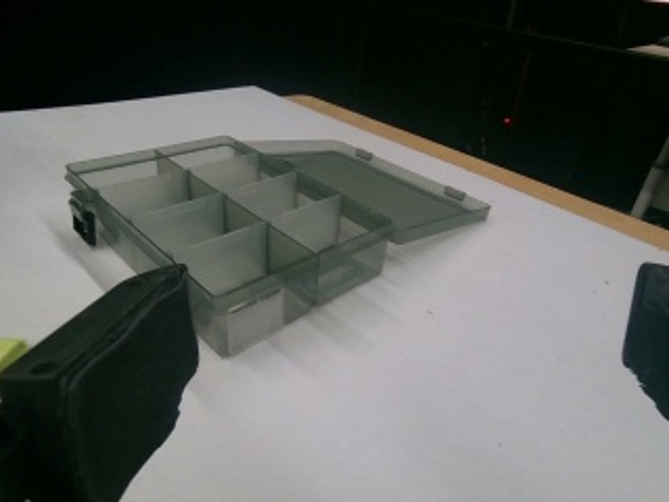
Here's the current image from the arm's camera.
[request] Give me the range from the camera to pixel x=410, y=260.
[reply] 0.332 metres from the camera.
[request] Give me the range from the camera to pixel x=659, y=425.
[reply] 0.217 metres from the camera.
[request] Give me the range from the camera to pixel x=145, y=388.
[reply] 0.066 metres from the camera.
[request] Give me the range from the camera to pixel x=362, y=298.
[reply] 0.291 metres from the camera.
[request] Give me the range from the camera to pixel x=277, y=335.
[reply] 0.257 metres from the camera.
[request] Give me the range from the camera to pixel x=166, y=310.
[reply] 0.071 metres from the camera.
